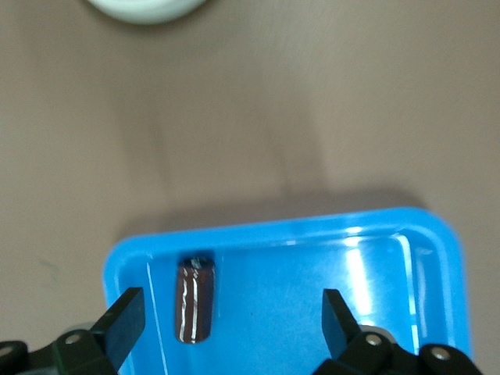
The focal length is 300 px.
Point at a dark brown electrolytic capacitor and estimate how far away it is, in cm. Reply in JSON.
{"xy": [195, 271], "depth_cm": 22.0}
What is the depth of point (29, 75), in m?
0.265
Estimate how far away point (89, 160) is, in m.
0.264
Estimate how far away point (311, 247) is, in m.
0.238
